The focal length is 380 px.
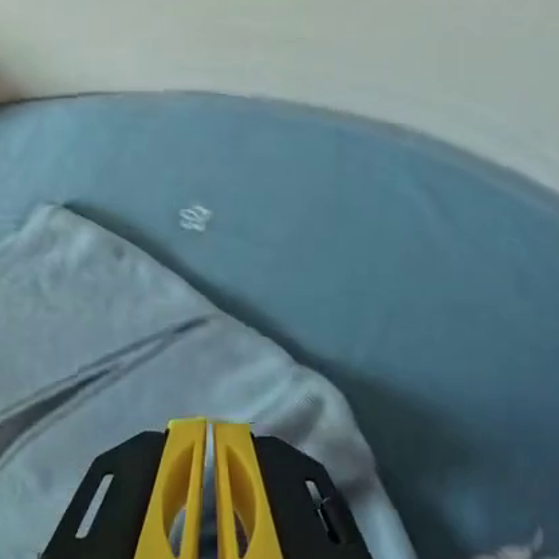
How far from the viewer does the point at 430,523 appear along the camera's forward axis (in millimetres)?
226

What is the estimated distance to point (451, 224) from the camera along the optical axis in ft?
1.09

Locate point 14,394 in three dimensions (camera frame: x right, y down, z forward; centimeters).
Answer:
(-26.4, 9.5, 30.4)

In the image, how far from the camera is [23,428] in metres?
0.28

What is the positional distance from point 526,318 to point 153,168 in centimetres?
37.9

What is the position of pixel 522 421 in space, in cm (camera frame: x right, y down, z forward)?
(19.4, 9.0, 25.3)

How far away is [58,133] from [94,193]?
0.17 m

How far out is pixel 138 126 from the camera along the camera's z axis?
1.447ft

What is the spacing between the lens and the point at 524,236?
1.056ft

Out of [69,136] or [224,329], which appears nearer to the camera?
[224,329]

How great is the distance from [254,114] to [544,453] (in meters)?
0.42

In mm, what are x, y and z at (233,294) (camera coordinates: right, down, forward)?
(-38, 12, 321)

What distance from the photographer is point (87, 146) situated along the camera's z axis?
444 millimetres

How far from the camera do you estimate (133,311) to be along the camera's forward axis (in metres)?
0.32

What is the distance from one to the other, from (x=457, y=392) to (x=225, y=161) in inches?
11.73

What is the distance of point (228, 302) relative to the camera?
0.32 metres

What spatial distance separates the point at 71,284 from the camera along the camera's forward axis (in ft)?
1.14

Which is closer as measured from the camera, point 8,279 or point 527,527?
point 527,527

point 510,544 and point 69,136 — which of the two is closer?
point 510,544

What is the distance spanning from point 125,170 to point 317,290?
25.5 centimetres

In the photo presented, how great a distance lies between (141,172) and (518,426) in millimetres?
425
